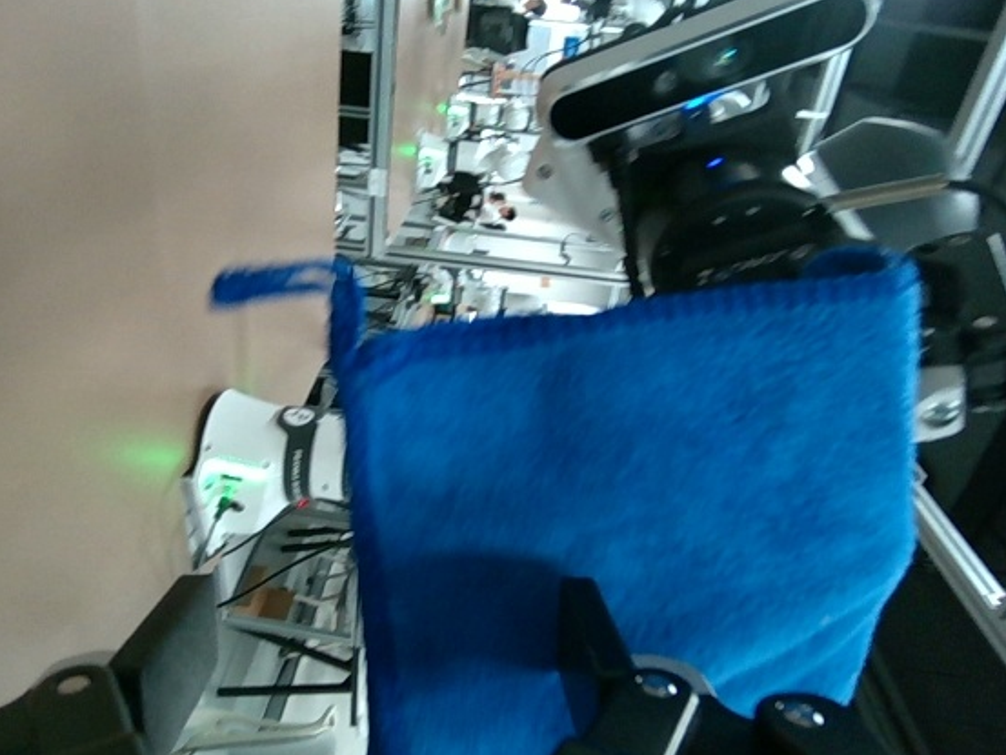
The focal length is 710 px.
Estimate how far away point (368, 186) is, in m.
2.184
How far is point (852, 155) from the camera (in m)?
0.339
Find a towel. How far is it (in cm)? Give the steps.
Position in the image: (644, 446)
Opposite edges: (352, 527), (912, 513)
Apparent size = sqrt((912 - 352)^2 + (527 - 513)^2) = 560 px
Actual size ≈ 12.5 cm
Depth = focal length * actual size / apparent size = 710 * 12.5 / 560 = 15.8 cm
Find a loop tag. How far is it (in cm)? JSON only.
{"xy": [271, 282], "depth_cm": 15.3}
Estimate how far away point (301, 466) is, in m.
0.901
